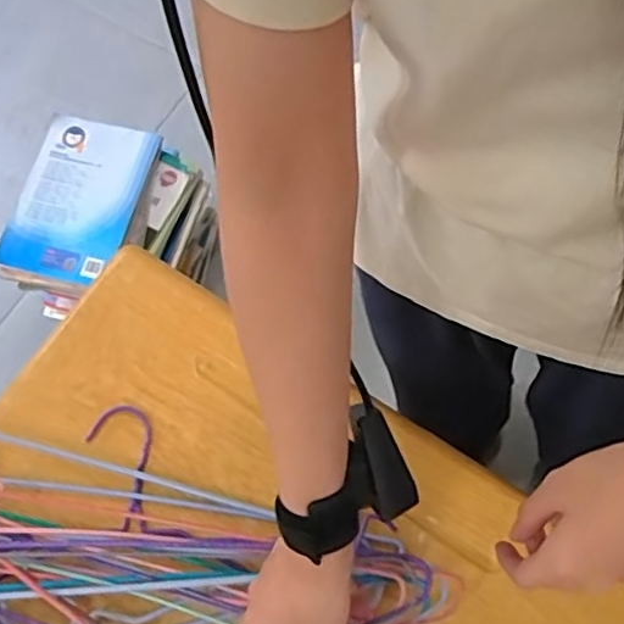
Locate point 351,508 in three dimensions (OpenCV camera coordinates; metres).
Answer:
(0.023, 0.114, 0.405)

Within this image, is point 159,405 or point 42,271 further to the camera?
point 42,271

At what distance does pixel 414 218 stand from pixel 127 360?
33.1 centimetres

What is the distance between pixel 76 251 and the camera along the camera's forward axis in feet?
3.789

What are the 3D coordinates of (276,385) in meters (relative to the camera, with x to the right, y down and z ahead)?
(-0.019, 0.038, 0.363)

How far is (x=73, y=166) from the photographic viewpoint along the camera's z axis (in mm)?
1214

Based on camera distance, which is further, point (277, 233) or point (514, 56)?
point (277, 233)

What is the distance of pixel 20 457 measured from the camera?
60.8cm

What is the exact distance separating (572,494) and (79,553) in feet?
1.186

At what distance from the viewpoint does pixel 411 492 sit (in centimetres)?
44.2

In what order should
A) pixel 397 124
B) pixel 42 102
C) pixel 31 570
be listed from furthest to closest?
pixel 42 102, pixel 31 570, pixel 397 124

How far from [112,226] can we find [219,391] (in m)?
0.650

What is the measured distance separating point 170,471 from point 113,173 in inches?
29.40

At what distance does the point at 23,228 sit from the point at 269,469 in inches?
30.80

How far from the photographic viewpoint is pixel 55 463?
1.983ft

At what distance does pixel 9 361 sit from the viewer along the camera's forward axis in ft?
4.887

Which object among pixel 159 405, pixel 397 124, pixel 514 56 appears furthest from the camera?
pixel 159 405

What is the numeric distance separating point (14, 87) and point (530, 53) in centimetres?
176.4

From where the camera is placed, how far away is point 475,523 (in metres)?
0.553

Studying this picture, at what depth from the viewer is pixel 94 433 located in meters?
0.615

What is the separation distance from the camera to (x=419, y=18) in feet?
0.754

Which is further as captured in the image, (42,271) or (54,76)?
(54,76)

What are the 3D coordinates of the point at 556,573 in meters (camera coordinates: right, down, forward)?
(0.131, 0.140, 0.371)
